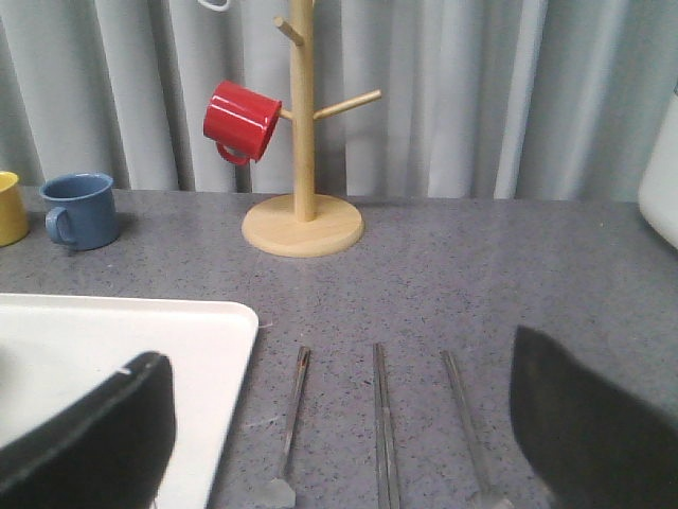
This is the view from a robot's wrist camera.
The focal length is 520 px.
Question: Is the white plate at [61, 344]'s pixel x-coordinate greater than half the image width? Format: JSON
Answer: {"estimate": "no"}

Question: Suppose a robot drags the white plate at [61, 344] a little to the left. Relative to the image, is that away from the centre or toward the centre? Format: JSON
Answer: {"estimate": "away from the centre"}

